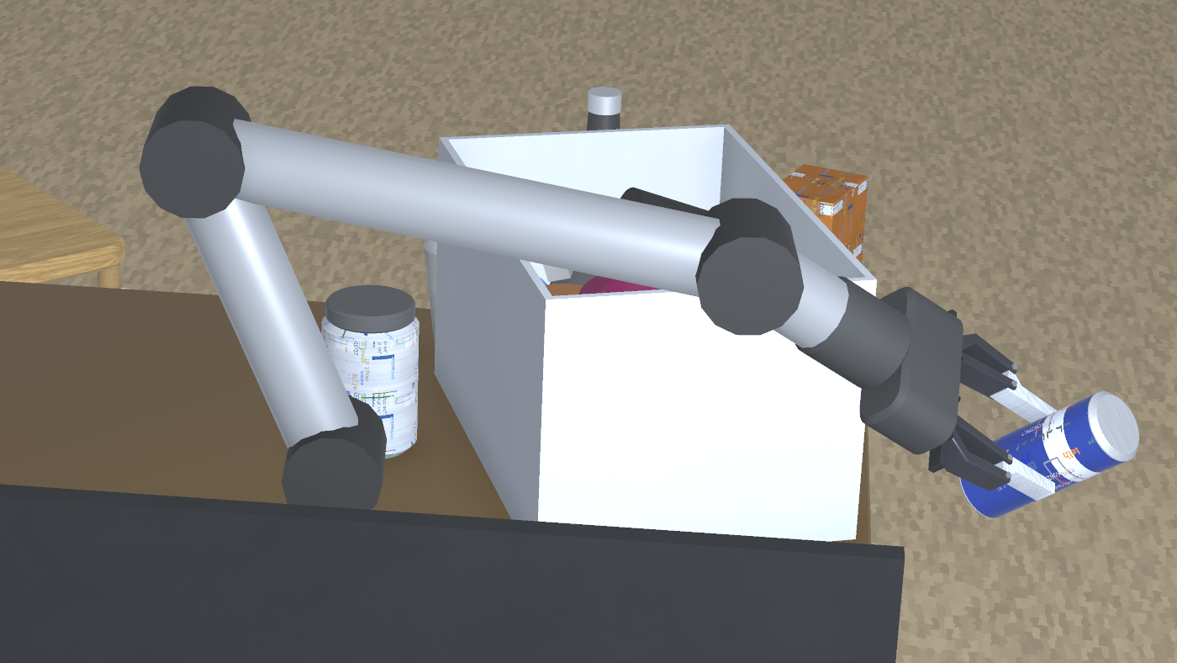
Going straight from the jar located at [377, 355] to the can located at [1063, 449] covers 59 cm.
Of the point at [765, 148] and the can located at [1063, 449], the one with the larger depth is the point at [765, 148].
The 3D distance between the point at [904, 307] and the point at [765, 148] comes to 350 cm.
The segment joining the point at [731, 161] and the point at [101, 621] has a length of 76 cm.
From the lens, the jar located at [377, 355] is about 236 cm away.
